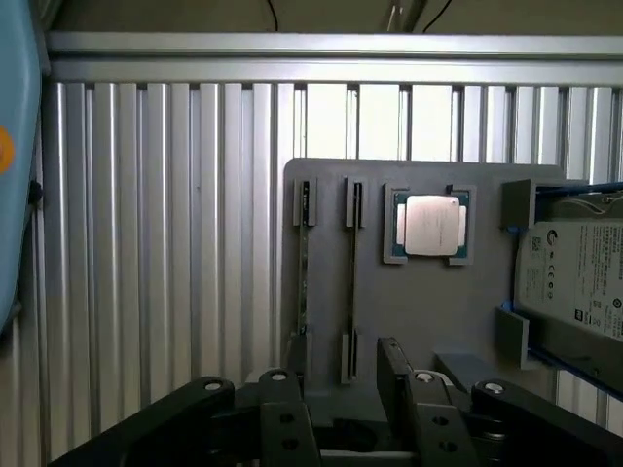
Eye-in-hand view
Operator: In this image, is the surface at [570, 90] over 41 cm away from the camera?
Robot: no
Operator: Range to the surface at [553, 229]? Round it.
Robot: approx. 24 cm
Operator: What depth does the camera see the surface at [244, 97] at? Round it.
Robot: approx. 29 cm
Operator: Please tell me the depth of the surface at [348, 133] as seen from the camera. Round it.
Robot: approx. 29 cm
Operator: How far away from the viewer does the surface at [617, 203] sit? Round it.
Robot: approx. 19 cm
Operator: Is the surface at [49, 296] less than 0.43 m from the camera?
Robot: yes
